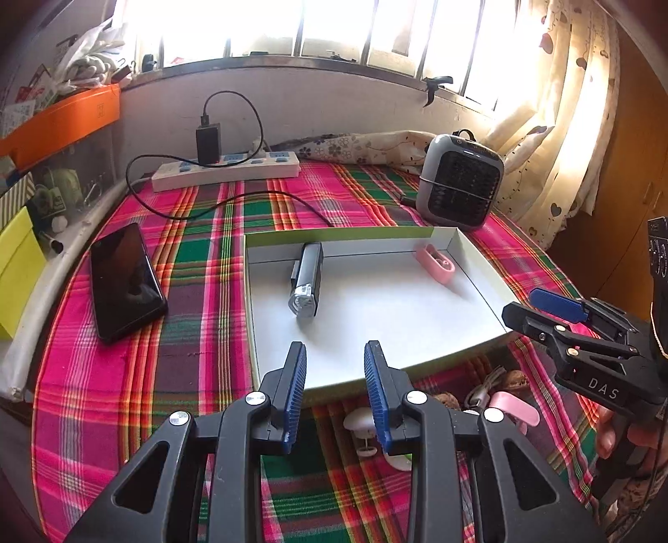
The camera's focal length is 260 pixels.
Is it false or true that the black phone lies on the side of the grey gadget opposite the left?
False

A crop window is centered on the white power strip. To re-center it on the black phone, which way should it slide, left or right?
Left

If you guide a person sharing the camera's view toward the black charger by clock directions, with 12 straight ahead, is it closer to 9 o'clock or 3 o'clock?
9 o'clock

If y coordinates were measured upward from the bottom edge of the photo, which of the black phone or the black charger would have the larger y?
The black charger

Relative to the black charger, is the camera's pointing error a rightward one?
Yes

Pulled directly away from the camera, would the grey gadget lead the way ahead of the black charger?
No

